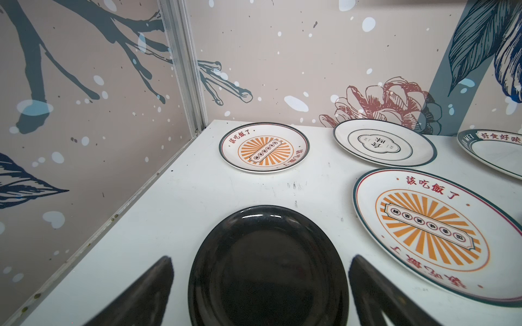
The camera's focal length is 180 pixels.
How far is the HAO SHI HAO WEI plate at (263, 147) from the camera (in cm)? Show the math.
Real size ≈ 17.7 cm
Opposite edges: (219, 147), (308, 147)
Size in pixels = 308 − 219 = 89 px
Distance = focal length × real size ÷ size in pixels = 180 × 17.7 ÷ 89 = 35.8 cm
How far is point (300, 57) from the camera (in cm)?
41.2
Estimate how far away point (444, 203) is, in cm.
25.7
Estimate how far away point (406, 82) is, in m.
0.396
